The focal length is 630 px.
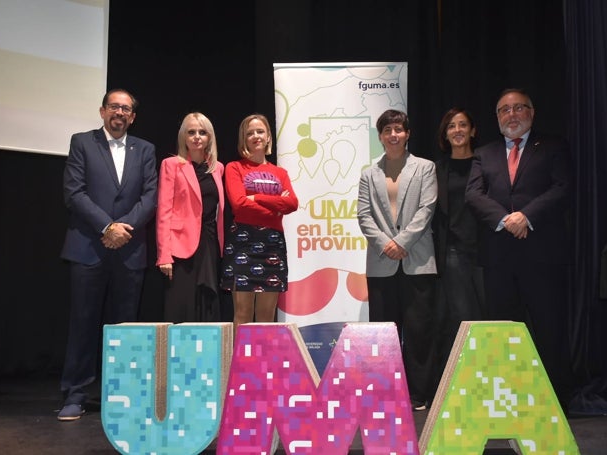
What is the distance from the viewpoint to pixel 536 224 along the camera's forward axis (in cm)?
303

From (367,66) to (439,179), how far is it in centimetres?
92

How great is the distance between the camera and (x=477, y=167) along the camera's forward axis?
3221 millimetres

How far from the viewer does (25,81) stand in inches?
156

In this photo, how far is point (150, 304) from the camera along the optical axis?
4.45 meters

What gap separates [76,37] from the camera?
4.10m

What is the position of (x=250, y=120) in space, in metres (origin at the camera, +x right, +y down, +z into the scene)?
(-0.28, -0.57, 3.37)

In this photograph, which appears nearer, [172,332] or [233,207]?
[172,332]

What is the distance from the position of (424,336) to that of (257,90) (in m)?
2.10

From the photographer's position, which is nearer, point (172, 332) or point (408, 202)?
point (172, 332)

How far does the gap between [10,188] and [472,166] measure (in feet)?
10.00

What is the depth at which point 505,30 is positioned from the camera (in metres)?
3.99

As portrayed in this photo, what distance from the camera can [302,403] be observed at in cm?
192

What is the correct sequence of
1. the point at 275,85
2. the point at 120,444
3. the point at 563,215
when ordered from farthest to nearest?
the point at 275,85 → the point at 563,215 → the point at 120,444

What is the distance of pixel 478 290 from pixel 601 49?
157 cm

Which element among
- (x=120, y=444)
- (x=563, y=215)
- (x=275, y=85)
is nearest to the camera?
(x=120, y=444)

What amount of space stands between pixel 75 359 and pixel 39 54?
2024mm

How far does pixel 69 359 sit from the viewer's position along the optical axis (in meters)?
3.15

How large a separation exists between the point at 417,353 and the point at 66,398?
1774mm

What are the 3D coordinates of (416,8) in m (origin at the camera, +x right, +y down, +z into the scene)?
(0.74, -1.44, 4.13)

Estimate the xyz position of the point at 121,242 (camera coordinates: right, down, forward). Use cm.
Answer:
(-90, 7, 313)

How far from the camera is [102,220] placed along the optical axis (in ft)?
10.2

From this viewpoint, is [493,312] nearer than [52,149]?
Yes
